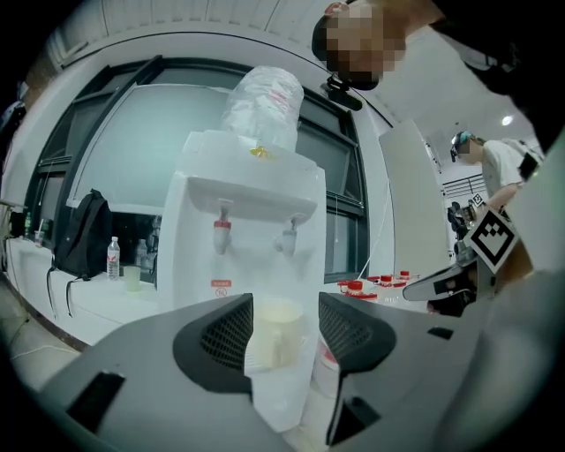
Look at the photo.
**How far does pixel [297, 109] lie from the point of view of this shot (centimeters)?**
38.8 centimeters.

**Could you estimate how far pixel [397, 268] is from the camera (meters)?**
0.855 meters.

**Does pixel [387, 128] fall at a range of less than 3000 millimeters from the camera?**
Yes.

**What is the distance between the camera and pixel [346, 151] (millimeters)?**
1370 millimeters.

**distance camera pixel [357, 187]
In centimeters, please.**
126.6 centimeters.

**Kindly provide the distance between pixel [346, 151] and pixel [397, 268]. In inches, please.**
53.3 inches.

